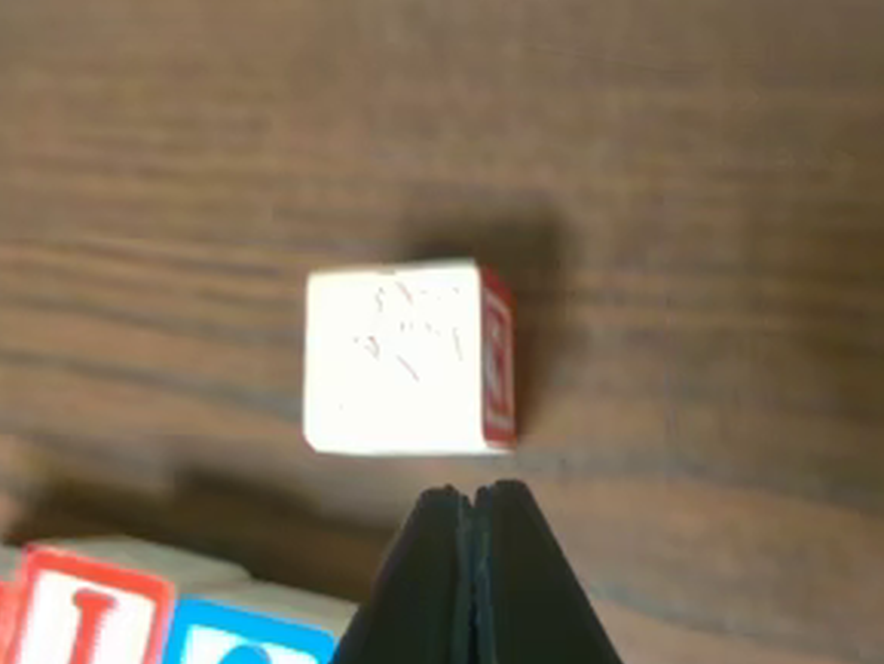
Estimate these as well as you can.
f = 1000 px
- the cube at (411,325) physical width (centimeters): 3.6
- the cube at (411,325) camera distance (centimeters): 16.6
